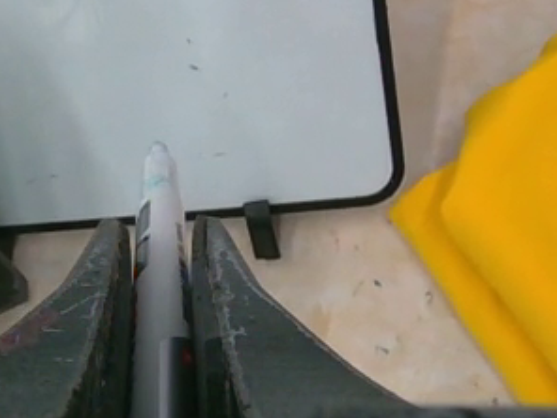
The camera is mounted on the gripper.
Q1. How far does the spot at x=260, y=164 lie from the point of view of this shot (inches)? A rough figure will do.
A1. It's 16 inches away.

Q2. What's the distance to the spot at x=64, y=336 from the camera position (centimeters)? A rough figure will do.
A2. Somewhere near 9 centimeters.

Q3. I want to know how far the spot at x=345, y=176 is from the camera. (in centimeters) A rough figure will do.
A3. 40 centimeters or so.

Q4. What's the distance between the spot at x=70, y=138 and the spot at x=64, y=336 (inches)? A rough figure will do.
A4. I'd say 13 inches.

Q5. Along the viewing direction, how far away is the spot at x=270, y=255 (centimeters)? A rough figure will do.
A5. Roughly 42 centimeters.

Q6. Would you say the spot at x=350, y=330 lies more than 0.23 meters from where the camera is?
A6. yes

